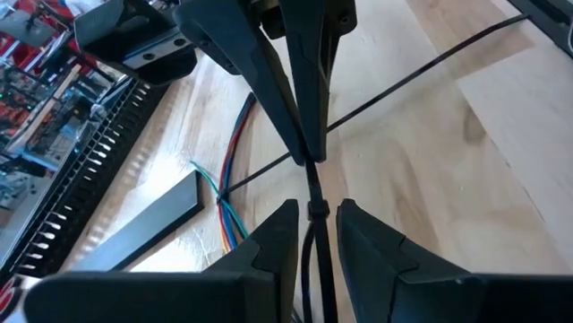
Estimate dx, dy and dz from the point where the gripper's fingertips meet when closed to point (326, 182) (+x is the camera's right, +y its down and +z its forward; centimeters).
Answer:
(1.8, -0.6, 10.5)

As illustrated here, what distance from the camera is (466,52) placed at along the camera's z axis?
0.673 feet

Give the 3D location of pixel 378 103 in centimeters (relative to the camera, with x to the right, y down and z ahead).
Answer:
(7.0, -4.8, 22.7)

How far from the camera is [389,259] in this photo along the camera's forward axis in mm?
63

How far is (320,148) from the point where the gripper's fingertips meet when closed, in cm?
3.1

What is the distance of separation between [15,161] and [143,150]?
3922 millimetres

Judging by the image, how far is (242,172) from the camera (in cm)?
27.8

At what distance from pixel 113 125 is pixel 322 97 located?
1.538 ft

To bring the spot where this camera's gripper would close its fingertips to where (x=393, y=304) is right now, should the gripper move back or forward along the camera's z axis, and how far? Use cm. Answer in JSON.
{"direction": "back", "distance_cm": 5.3}

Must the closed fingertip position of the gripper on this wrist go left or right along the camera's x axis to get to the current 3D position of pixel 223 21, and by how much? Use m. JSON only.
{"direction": "left", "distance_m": 0.038}

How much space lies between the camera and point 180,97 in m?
0.485

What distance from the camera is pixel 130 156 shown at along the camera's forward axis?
46.8 cm

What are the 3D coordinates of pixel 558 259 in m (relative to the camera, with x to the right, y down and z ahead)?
(0.115, 0.041, 0.123)

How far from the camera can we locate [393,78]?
0.761ft

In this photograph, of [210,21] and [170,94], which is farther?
[170,94]

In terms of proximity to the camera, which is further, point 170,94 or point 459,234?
point 170,94

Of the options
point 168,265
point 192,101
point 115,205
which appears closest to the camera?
point 168,265

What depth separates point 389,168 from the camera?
0.627 ft

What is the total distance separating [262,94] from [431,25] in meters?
0.192

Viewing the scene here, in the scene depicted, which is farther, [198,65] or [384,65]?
[198,65]

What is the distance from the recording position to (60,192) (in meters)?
0.447

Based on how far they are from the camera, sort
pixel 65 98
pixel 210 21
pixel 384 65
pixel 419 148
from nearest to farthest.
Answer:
pixel 210 21, pixel 419 148, pixel 384 65, pixel 65 98

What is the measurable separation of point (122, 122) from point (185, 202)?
0.946ft

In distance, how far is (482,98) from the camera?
0.180m

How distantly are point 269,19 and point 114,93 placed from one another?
27.74 inches

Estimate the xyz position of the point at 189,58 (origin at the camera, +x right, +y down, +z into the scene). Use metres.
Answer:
(-0.063, -0.067, 0.183)

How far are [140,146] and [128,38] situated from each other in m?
0.362
